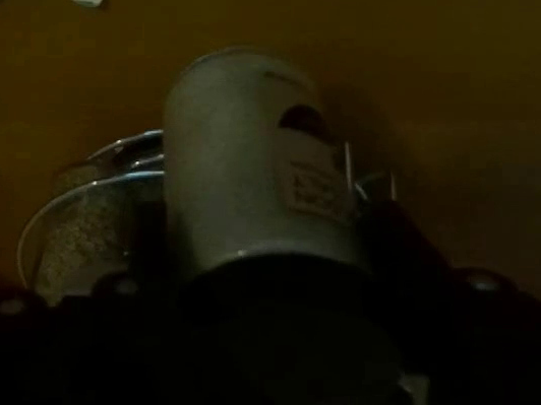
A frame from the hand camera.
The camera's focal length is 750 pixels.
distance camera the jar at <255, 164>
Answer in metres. 0.167 metres
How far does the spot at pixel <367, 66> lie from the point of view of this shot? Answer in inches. 11.2 inches
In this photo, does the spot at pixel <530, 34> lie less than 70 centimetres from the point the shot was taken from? yep
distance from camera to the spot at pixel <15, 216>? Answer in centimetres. 37.9 centimetres
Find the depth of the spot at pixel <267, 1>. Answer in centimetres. 26.2 centimetres
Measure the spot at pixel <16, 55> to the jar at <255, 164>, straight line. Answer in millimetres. 162 millimetres
